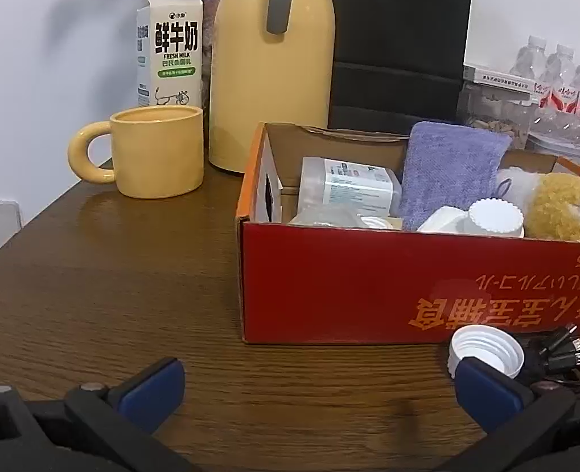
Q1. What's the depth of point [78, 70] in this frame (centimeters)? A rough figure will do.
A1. 66 cm.

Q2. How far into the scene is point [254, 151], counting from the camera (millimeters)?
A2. Maybe 288 mm.

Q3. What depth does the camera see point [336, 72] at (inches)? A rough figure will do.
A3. About 22 in from the camera.

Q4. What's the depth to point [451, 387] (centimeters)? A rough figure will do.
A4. That's 19 cm.

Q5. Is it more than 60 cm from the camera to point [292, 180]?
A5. No.

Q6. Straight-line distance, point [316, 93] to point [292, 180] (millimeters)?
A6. About 112 mm.

